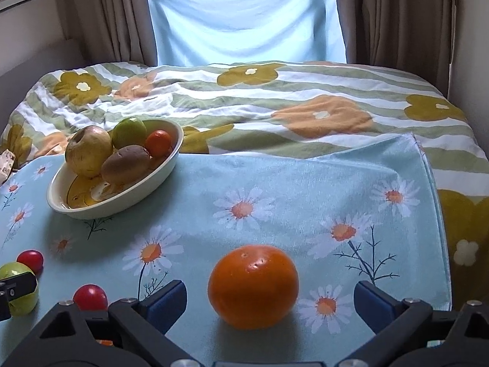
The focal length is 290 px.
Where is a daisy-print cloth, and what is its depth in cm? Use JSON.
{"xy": [353, 216], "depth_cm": 25.8}
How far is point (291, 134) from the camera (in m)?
0.698
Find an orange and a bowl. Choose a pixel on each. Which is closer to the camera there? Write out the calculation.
Orange: pixel (253, 287), depth ≈ 15.4 cm
Bowl: pixel (65, 176), depth ≈ 33.2 cm
Compare the depths: 15.4 < 33.2
Answer: orange
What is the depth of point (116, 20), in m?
1.212
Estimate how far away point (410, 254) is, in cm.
21.6
